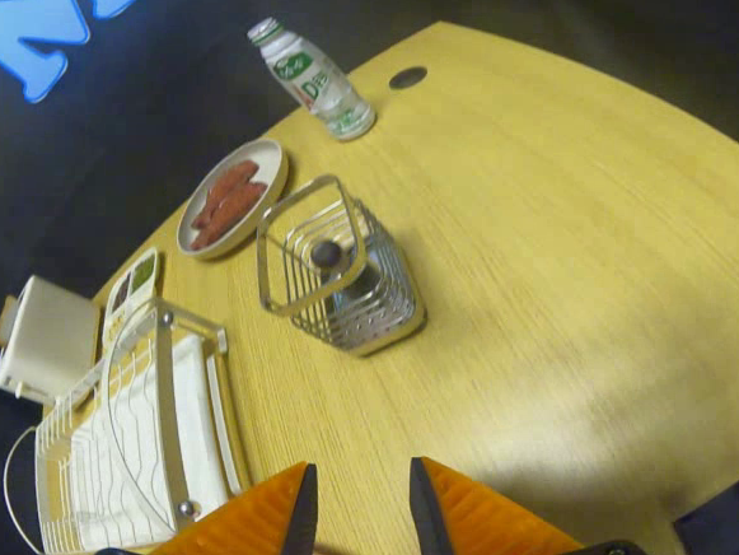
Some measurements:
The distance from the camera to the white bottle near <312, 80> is 38.7 centimeters.
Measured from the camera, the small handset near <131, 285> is 59.7 centimeters away.
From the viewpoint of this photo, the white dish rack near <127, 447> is 40.5 centimeters away.
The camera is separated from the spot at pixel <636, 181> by 23.4 centimeters.
